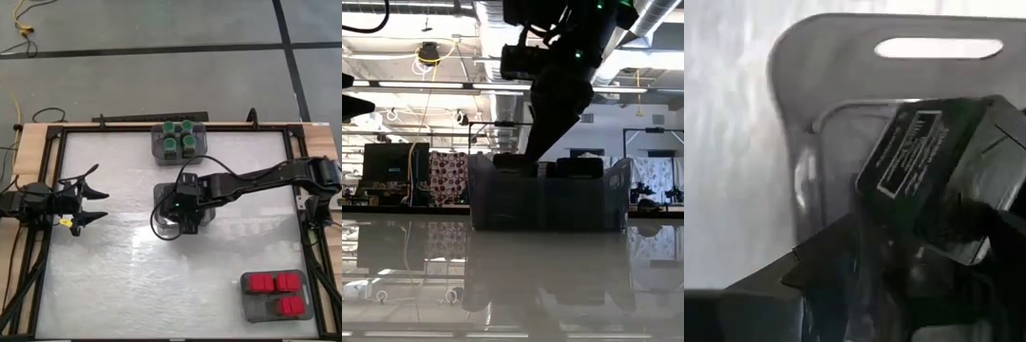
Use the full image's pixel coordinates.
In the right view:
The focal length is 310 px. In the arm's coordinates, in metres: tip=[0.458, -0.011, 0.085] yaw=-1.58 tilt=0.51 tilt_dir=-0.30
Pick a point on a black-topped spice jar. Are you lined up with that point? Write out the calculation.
Black-topped spice jar: at (923, 161)
Going straight down, the gripper lands at: (928, 225)
Error right in the picture: about -0.002 m
Error up in the picture: about 0.022 m
Picture right, in the arm's axes = (cos(yaw), sin(yaw)) = (cos(-1.58), sin(-1.58)) = (-0.009, -1.000)
Picture up, in the arm's axes = (-sin(yaw), cos(yaw)) = (1.000, -0.009)
Move = error right * picture right + error up * picture up = -0.002 * (-0.009, -1.000) + 0.022 * (1.000, -0.009) = (0.022, 0.002) m
Target = tip + move = (0.458, -0.011) + (0.022, 0.002) = (0.480, -0.009) m
Length of the move = sqrt(0.022^2 + 0.002^2) = 0.022 m
Lined up (within 0.02 m)? 0.022 >= 0.02, so no
